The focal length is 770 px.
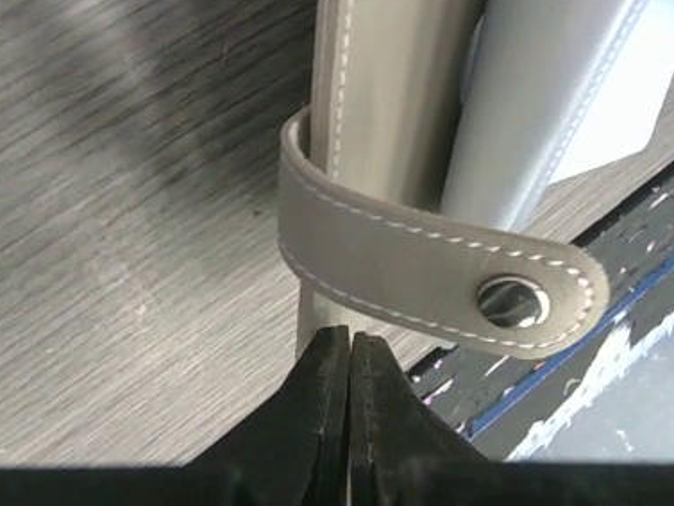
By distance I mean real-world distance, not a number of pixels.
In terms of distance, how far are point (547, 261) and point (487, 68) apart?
1.69 inches

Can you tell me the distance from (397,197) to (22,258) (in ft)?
0.225

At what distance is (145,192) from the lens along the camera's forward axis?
0.487 feet

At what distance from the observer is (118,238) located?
151mm

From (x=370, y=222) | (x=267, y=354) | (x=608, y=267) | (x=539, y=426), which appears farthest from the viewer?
(x=539, y=426)

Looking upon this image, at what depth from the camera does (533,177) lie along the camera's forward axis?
132mm

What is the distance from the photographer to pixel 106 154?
139 mm

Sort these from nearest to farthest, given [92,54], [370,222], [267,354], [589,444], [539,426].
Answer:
[370,222] → [92,54] → [267,354] → [539,426] → [589,444]

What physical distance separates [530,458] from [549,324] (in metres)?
0.292

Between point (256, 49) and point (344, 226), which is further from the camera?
point (256, 49)

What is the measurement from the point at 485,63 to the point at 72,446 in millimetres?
123

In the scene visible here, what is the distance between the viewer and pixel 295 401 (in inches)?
4.09

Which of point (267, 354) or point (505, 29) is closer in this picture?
point (505, 29)

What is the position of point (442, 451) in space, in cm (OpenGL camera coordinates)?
(1.2, -2.2, -8.7)

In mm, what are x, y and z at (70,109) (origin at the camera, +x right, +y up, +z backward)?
(-44, 24, -130)

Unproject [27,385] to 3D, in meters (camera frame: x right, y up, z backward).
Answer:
(-0.063, -0.027, -0.158)

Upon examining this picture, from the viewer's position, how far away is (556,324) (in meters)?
0.104

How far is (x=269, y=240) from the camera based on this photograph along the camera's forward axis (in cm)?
17.8

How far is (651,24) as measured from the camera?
19.2 cm

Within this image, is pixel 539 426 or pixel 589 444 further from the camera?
pixel 589 444

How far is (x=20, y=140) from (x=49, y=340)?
1.80 inches

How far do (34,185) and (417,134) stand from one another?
67 millimetres

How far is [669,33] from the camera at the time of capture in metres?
0.199
